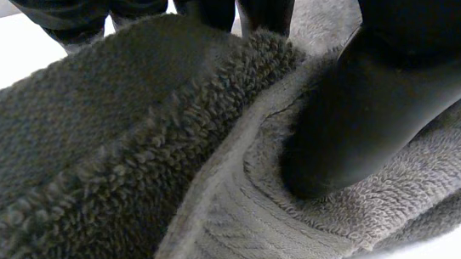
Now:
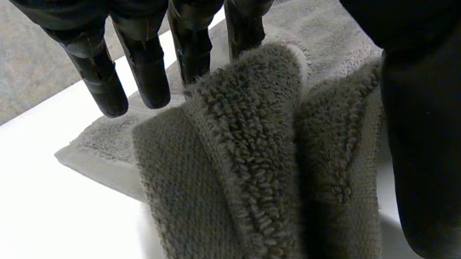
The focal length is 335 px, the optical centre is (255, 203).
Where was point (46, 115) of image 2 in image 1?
out of view
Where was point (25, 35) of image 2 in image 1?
out of view
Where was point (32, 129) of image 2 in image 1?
out of view
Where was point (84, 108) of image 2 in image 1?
out of view
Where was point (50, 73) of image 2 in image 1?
out of view
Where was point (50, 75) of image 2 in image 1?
out of view
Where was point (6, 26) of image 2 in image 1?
out of view
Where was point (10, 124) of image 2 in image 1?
out of view
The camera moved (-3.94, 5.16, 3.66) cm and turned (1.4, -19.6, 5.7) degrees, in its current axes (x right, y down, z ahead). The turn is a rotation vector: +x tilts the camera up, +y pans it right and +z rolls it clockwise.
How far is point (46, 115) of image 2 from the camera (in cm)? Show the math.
Same point in image 1: out of view, so can't triangulate
Depth ≈ 52.2 cm
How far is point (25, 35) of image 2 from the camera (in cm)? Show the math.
Same point in image 1: out of view, so can't triangulate
Depth ≈ 55.0 cm
